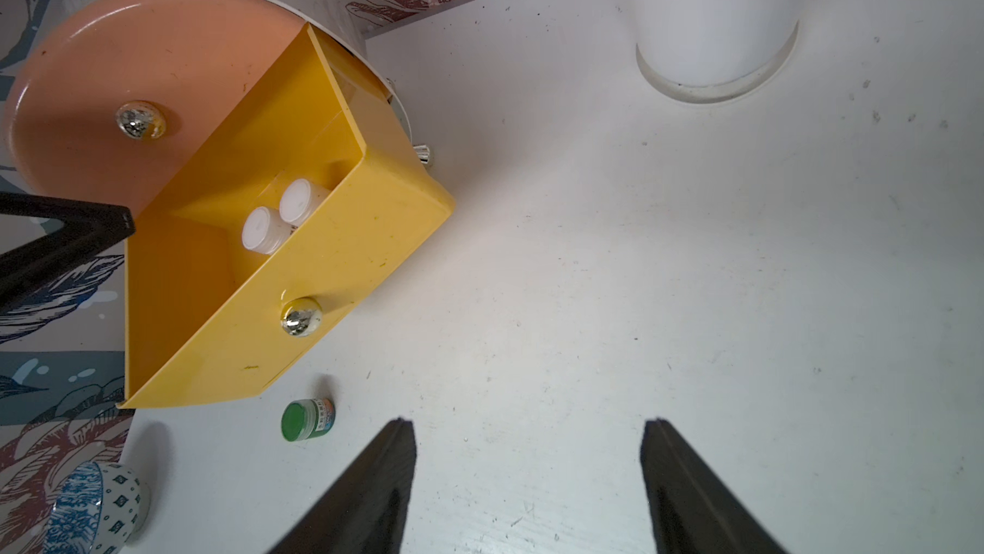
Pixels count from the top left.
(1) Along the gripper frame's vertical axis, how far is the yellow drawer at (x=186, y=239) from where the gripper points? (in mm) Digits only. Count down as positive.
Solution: 60
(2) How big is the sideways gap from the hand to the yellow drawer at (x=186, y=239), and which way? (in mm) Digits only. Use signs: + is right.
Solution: -292
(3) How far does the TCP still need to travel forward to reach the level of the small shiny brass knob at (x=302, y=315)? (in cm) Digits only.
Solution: 11.6
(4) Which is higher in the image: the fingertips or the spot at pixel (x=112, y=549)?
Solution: The fingertips.
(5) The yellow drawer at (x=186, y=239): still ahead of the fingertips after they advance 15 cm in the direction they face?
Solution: Yes.
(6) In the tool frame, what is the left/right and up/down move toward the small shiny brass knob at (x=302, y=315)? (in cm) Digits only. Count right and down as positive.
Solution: -13.8, 5.8
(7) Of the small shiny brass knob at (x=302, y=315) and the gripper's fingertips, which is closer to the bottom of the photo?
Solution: The gripper's fingertips.
